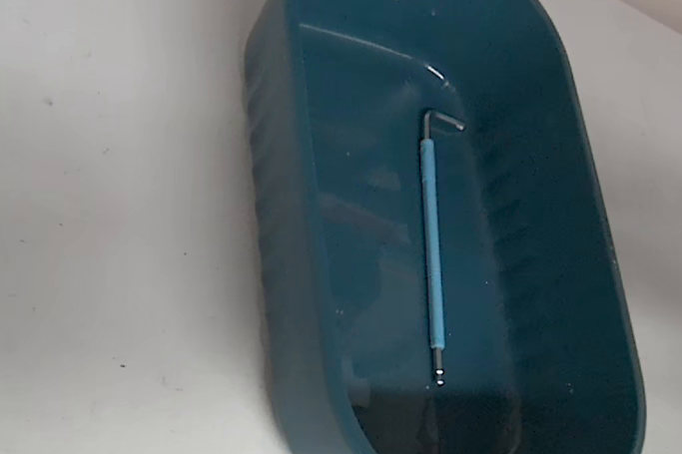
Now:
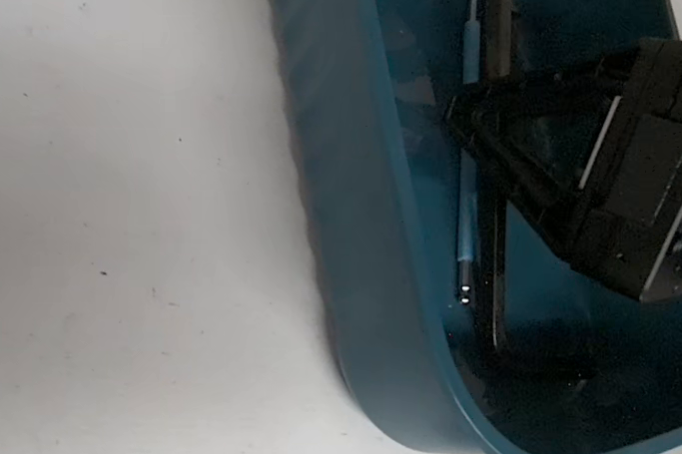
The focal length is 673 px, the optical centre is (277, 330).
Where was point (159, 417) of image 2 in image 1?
out of view
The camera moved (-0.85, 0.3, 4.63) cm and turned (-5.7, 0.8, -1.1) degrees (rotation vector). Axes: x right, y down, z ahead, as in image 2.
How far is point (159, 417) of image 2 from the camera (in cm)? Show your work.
In image 1: out of view, so can't triangulate
Depth by eye ≈ 21.0 cm
